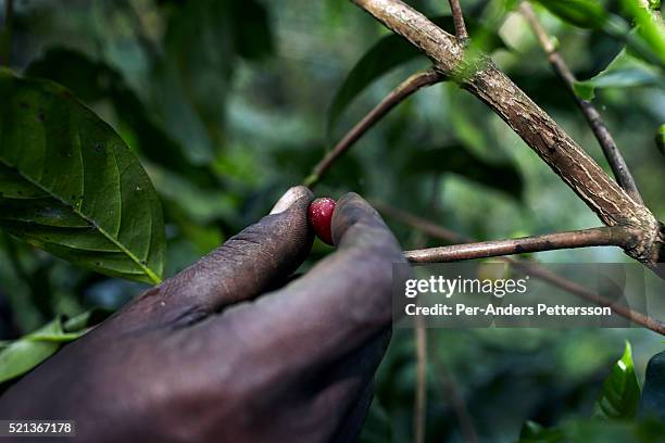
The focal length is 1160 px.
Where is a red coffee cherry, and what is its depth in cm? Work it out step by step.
Position in the image: (322, 217)
Edge pixels: (321, 198), (326, 242)
Apparent span = sqrt((326 - 321)^2 + (242 - 198)^2) = 44 px
True span ≈ 1.4 cm
Distance from the camera = focal length * true span / apparent span = 1160 * 1.4 / 44 = 36.9 cm
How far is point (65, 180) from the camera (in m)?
0.370
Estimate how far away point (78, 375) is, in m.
0.311
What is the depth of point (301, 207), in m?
0.364
